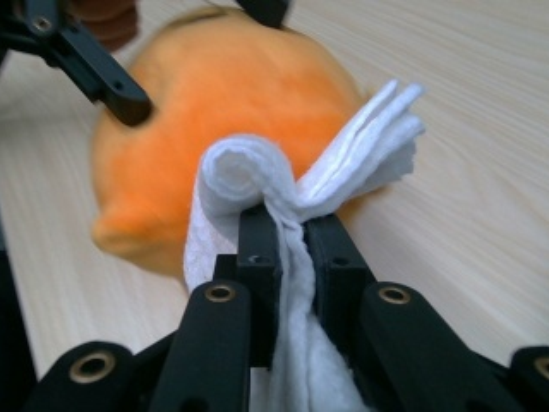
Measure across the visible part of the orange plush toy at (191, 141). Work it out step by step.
True size ~ 11.2 cm
Edge pixels: (95, 238), (299, 34)
Size in the image = sqrt((299 - 95)**2 + (238 - 34)**2) = 288 px
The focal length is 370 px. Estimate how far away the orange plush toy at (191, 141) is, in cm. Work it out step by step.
Distance from the camera = focal length * true size / size in the image = 370 * 11.2 / 288 = 14.4 cm
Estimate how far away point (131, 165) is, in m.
0.137
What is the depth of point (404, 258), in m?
0.186
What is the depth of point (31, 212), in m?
0.252
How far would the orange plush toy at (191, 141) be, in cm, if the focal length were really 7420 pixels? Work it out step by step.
Distance from the camera = focal length * true size / size in the image = 7420 * 11.2 / 288 = 288.6 cm
